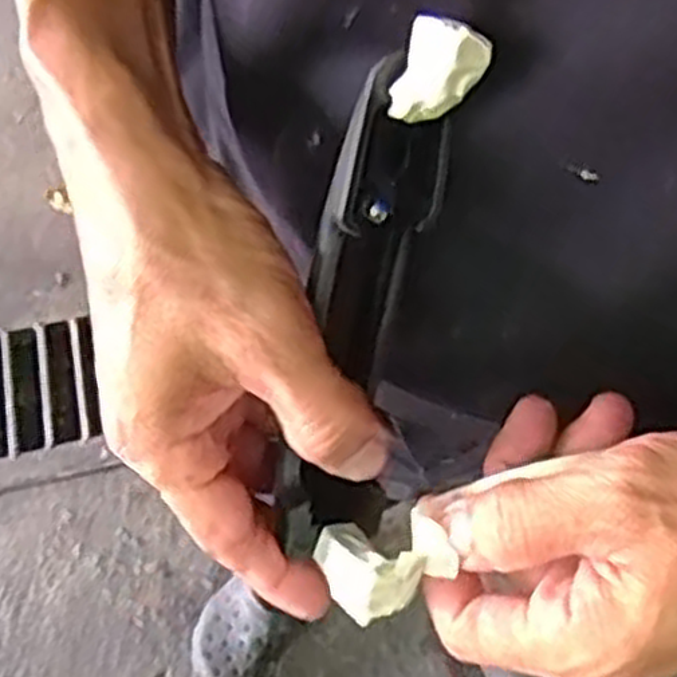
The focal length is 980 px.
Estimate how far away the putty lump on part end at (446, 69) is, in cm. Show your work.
Opposite edges: (451, 18), (413, 124)
Physical span ≈ 3.0 cm
Apparent span = √((451 − 413)² + (124 − 18)²) = 113 px
Distance from the camera = focal length × physical span / apparent span = 980 × 3.0 / 113 = 26.0 cm
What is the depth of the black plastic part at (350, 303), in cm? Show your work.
Opposite edges: (394, 52), (306, 553)
Physical span ≈ 16.0 cm
Apparent span = √((394 − 306)² + (553 − 52)²) = 509 px
Distance from the camera = focal length × physical span / apparent span = 980 × 16.0 / 509 = 30.8 cm
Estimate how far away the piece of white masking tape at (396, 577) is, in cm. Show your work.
Opposite edges: (327, 585), (447, 532)
Physical span ≈ 4.3 cm
Apparent span = √((447 − 327)² + (585 − 532)²) = 131 px
Distance from the camera = focal length × physical span / apparent span = 980 × 4.3 / 131 = 32.2 cm
